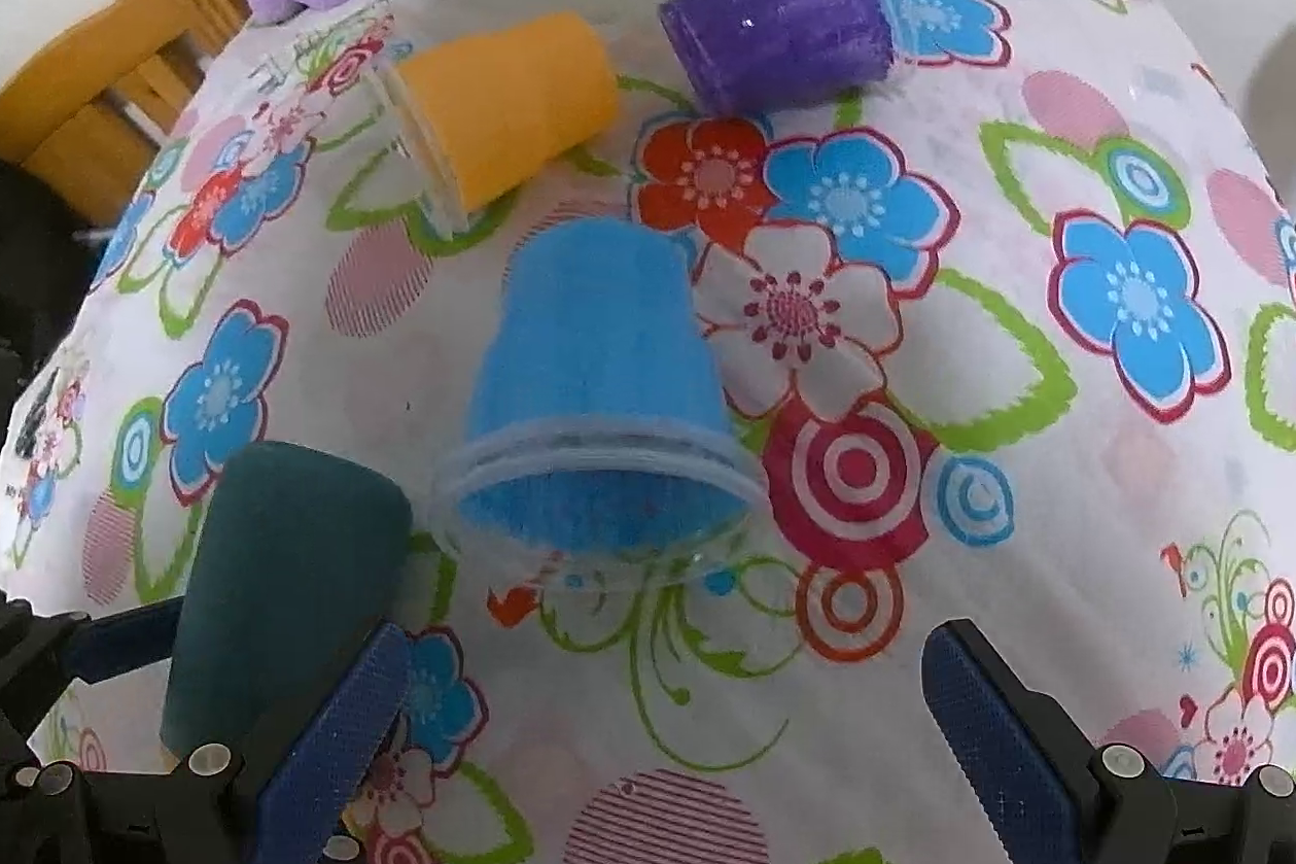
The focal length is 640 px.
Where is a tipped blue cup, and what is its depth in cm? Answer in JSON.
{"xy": [597, 401], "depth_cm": 12.0}
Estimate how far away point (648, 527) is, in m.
0.17
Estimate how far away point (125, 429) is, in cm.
24.1
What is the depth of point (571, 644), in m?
0.17
